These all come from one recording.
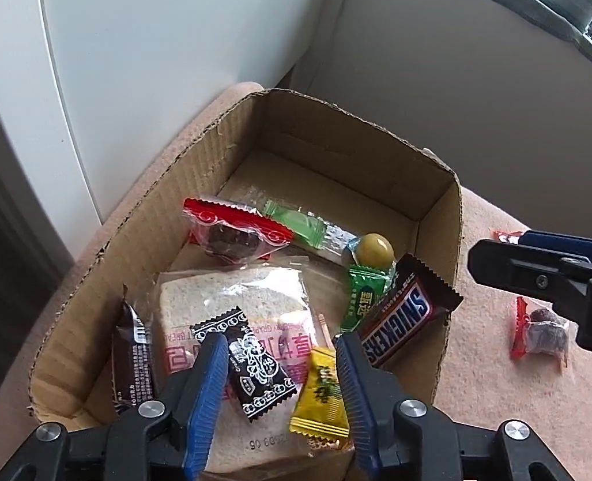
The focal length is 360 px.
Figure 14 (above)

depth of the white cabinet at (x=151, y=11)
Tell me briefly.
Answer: I'd say 0.176 m.
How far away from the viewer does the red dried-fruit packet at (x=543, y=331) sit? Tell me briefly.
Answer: Roughly 0.239 m from the viewpoint.
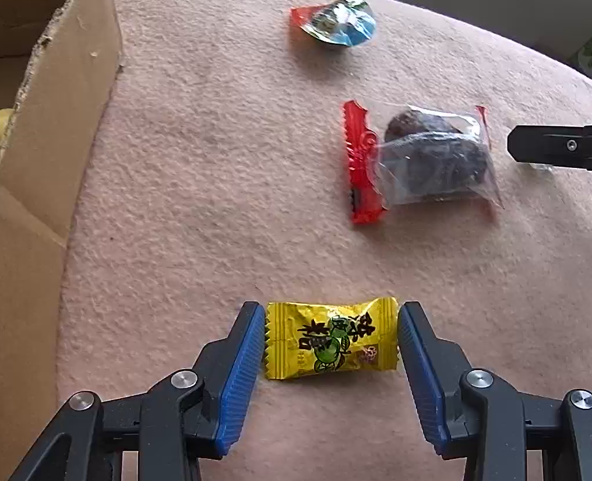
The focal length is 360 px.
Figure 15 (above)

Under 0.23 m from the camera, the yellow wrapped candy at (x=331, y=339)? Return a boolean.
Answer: true
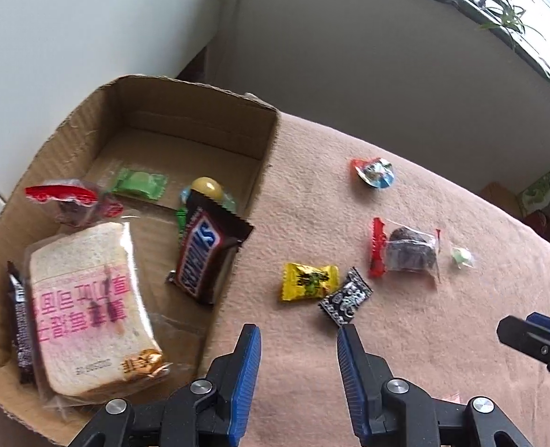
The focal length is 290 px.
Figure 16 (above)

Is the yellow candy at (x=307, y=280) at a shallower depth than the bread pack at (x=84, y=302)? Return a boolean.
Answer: false
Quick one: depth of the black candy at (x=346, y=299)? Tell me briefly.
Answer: Its depth is about 0.210 m.
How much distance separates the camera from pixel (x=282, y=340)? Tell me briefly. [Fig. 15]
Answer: Approximately 0.121 m.
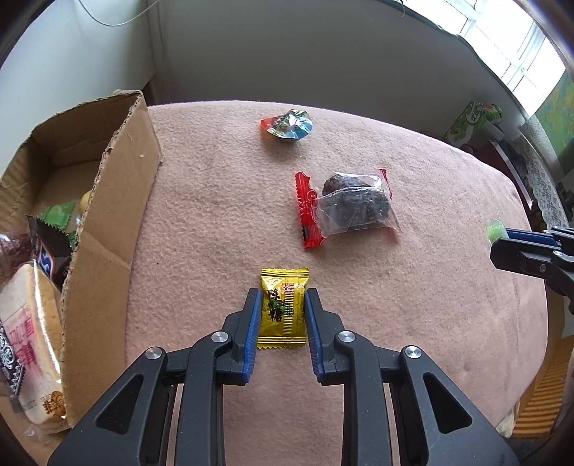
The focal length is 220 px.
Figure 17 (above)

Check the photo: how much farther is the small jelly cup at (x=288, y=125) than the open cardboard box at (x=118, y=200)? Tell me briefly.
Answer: Just about 0.069 m.
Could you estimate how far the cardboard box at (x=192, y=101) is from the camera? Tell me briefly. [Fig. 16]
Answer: It's about 0.227 m away.
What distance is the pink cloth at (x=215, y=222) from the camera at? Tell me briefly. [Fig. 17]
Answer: Depth: 0.140 m.
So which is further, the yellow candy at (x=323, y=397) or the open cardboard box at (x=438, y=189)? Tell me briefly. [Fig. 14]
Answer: I'd go with the open cardboard box.
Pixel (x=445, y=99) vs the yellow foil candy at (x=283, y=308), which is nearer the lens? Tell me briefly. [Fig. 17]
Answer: Looks like the yellow foil candy at (x=283, y=308).
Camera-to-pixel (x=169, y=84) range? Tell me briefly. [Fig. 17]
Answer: 0.483 m from the camera.
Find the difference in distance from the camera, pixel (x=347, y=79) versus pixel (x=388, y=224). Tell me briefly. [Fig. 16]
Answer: Estimated 0.393 m.
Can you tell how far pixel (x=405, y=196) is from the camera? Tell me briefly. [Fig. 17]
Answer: Maybe 0.179 m.
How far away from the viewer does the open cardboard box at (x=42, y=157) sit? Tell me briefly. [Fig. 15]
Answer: Estimated at 0.086 m.
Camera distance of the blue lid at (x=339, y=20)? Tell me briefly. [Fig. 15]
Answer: Somewhere near 0.153 m.
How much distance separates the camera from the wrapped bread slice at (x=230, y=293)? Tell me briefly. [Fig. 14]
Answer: About 0.182 m.
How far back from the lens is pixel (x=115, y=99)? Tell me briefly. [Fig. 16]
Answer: Approximately 0.223 m.
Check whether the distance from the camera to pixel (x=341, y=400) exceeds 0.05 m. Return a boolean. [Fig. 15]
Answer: true
